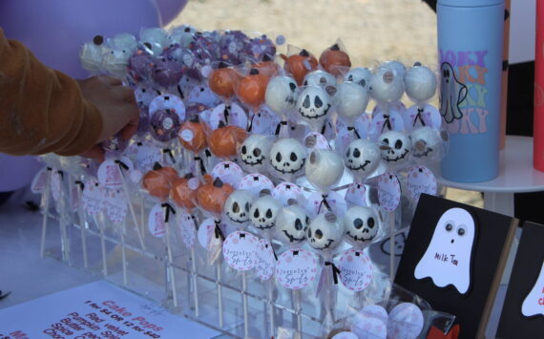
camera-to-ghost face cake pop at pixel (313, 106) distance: 1.26 metres
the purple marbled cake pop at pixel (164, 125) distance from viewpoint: 1.40 metres
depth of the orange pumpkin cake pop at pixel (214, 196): 1.29 metres
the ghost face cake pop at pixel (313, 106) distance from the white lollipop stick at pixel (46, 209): 0.51 metres
